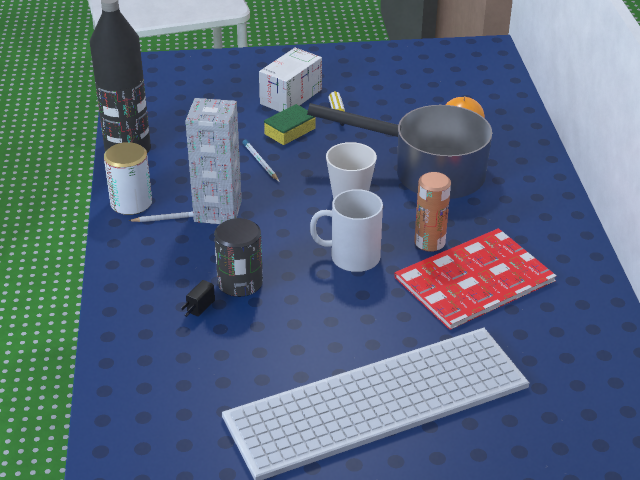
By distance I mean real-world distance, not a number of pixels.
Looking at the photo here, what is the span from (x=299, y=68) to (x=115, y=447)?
0.951 m

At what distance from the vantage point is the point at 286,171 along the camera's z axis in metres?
2.105

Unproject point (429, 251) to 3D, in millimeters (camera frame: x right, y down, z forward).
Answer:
(186, 20, 1918)

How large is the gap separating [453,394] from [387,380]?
0.099 meters

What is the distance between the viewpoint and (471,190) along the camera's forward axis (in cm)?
204.7

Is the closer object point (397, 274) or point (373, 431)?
point (373, 431)

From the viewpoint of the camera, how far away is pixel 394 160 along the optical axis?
2134 millimetres

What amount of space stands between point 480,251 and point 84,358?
26.57 inches

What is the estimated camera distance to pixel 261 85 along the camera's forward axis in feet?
7.406

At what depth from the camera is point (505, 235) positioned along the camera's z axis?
1.939 metres

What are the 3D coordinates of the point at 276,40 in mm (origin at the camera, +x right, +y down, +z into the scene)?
(-156, -717, 4062)

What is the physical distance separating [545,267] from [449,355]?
0.912 feet

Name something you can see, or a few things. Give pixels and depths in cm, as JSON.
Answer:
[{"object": "keyboard", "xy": [371, 403], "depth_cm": 162.5}, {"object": "cup", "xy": [350, 167], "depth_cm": 204.6}]

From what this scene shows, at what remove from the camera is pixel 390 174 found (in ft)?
6.884

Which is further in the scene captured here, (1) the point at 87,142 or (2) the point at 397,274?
(1) the point at 87,142

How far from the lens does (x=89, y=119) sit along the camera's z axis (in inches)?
143.68

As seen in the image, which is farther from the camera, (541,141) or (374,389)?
(541,141)

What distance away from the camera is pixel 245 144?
7.086 feet
